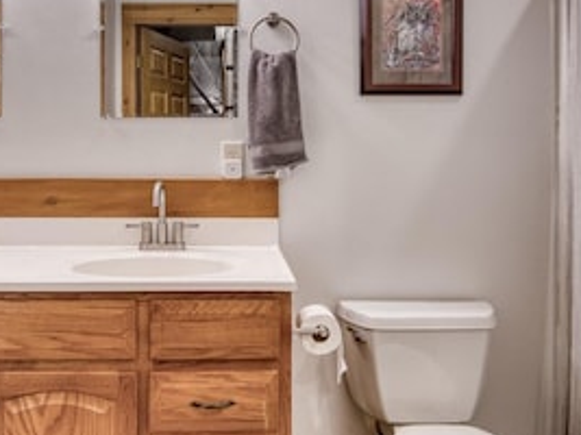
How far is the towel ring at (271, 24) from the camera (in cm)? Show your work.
Edges: (248, 33), (299, 33)
True size ≈ 16.7 cm
Size in pixels = 299 - 248 = 51 px
Focal length ≈ 660 px
Depth = focal length · true size / size in pixels = 660 · 16.7 / 51 = 216.1 cm
